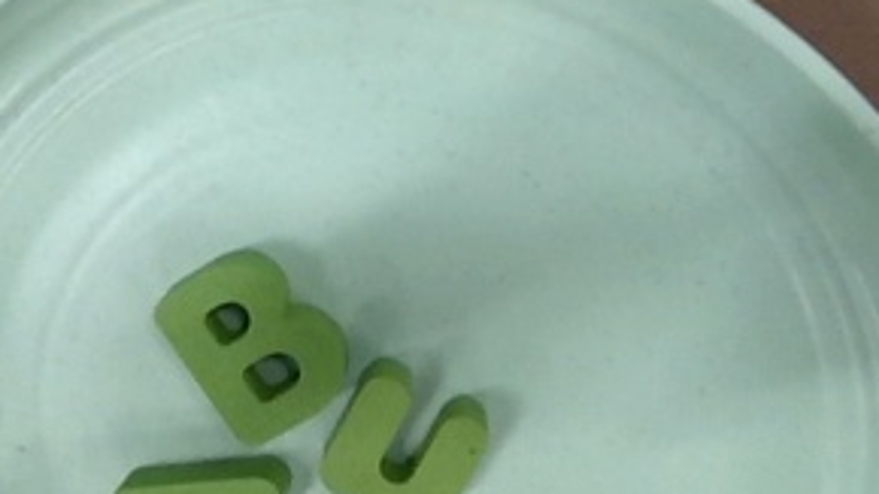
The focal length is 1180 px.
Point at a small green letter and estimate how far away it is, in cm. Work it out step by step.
Location: (407, 492)
Edge pixels: (344, 417), (468, 479)
Size in pixels = √((468 - 344)² + (479 - 417)²) = 139 px
Actual size ≈ 2.4 cm
Distance from the camera = focal length · actual size / size in pixels = 1180 · 2.4 / 139 = 20.4 cm
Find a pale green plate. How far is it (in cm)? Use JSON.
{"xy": [562, 177], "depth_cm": 19.4}
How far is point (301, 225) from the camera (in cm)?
20.4
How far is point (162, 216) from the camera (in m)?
0.209
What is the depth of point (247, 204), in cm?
20.5
